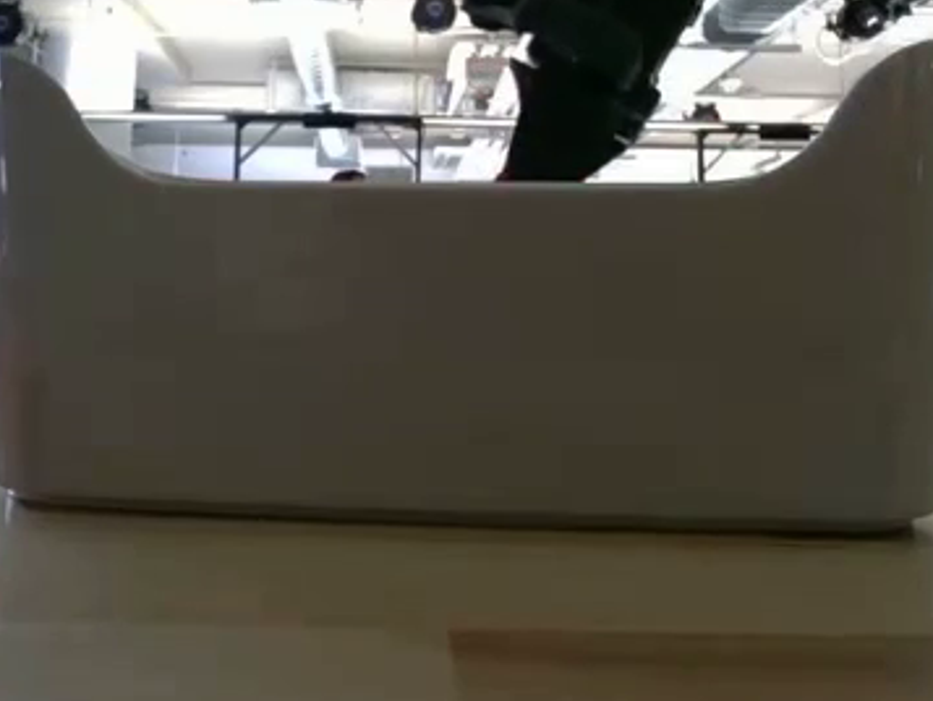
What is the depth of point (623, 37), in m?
0.344
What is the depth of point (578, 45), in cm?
35.0
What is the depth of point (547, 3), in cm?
35.4
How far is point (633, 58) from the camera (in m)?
0.345
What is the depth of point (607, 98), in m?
0.387
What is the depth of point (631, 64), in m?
0.345
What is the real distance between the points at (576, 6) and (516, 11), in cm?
2.5
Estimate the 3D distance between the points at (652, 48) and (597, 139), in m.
0.057
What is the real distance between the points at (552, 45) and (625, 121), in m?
0.182
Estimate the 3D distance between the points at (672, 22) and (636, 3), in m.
0.022
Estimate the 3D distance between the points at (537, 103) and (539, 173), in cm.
3.4
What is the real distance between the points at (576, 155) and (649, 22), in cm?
7.4
